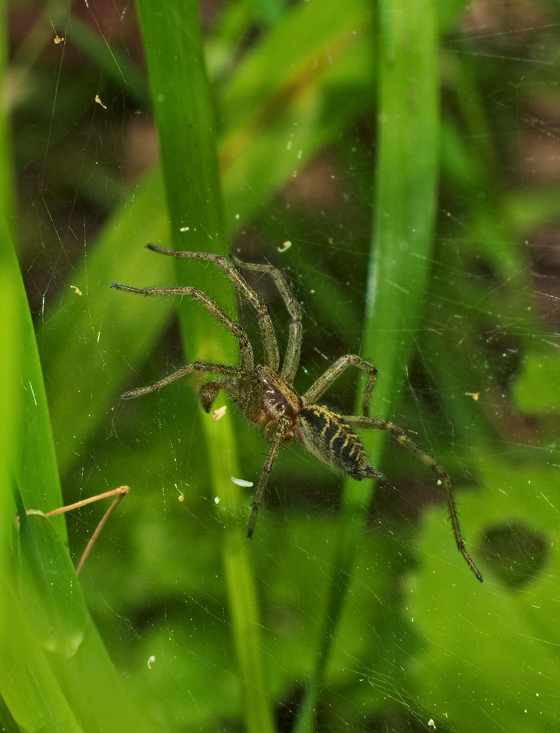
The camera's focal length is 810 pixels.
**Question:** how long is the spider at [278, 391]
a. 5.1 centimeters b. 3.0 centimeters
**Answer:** b

